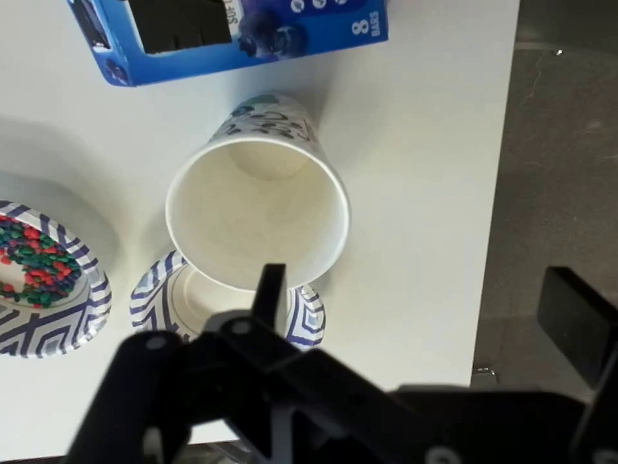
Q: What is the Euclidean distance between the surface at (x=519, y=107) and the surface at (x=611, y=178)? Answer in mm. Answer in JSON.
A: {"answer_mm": 350}
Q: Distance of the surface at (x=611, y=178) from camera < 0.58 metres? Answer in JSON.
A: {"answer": false}
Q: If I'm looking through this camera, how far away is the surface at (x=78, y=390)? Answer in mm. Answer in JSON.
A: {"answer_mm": 468}
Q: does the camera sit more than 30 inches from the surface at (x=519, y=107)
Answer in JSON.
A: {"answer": true}
